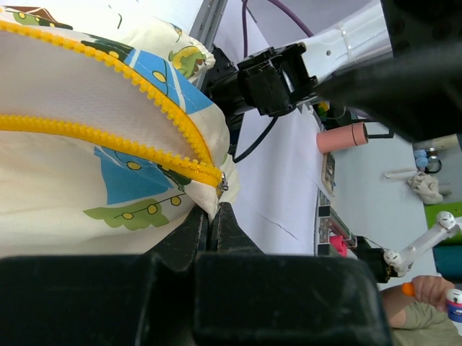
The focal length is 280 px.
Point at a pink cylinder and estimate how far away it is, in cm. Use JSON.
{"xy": [349, 136], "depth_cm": 80.2}
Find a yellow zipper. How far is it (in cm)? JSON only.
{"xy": [203, 172], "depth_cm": 12.7}
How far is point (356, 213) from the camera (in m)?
2.40
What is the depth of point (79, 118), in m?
0.13
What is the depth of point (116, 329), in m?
0.03
